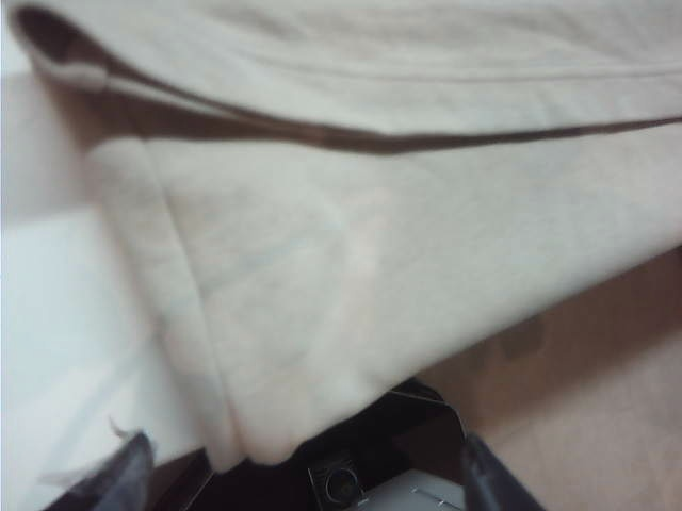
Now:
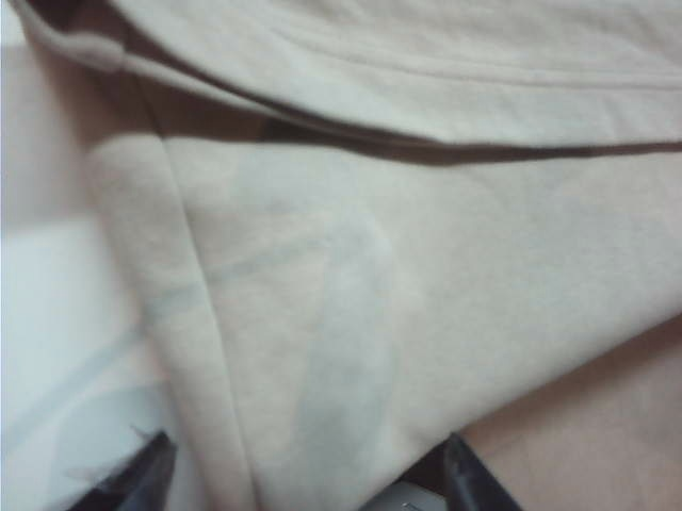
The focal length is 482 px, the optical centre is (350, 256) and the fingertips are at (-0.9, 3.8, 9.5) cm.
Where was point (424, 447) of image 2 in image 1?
[381, 388]
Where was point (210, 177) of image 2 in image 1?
[184, 169]
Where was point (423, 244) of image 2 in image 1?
[374, 220]
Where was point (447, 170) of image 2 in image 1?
[393, 158]
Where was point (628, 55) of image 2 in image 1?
[557, 50]
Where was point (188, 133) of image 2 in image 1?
[164, 135]
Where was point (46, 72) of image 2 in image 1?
[49, 94]
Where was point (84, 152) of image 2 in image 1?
[82, 155]
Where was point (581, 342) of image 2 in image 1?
[520, 299]
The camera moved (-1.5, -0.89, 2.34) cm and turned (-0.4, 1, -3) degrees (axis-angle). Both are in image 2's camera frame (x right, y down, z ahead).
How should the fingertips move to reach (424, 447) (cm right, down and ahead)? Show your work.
Match in image 1: (381, 388)
Lens distortion: small
With the camera's turn undone = (381, 388) rotated by (0.4, -1, 3) degrees = (366, 385)
Parallax in y = 385 - 447 = -62 px
Pixels from centre = 385 - 256 = 129 px
Depth = (focal length * move down - pixels from centre * move ahead) / parallax = (482 * (-0.89) - 129 * 2.34) / (-62) = (-428.98 - 301.86) / (-62) = -730.84 / (-62) = 11.8 cm
Right of the camera = (x - centre x) * depth / focal length = (424 - 350) * 11.8 / 482 = 1.8 cm
Down from the camera = (y - centre y) * depth / focal length = (447 - 256) * 11.8 / 482 = 4.7 cm
From the fingertips = (right, down, depth) - fingertips = (1.8, 4.7, 11.8) - (-0.9, 3.8, 9.5) = (2.7, 0.9, 2.3) cm
Would the fingertips close on that exact spot? no
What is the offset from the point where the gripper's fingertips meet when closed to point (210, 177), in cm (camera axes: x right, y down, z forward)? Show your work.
Match in image 1: (184, 169)
Lens distortion: small
With the camera's turn undone = (184, 169) rotated by (0.4, -1, 3) degrees = (179, 156)
Parallax in x = 179 - 210 = -31 px
Pixels from centre = 179 - 350 = -171 px
Depth = (focal length * move right - pixels from centre * move ahead) / parallax = (482 * (-1.5) - (-171) * 2.34) / (-31) = (-723 - (-400.14)) / (-31) = -322.86 / (-31) = 10.4 cm
Right of the camera = (x - centre x) * depth / focal length = (210 - 350) * 10.4 / 482 = -3.0 cm
Down from the camera = (y - centre y) * depth / focal length = (177 - 256) * 10.4 / 482 = -1.7 cm
From the fingertips = (right, down, depth) - fingertips = (-3.0, -1.7, 10.4) - (-0.9, 3.8, 9.5) = (-2.1, -5.5, 0.9) cm
Would the fingertips close on that exact spot? no
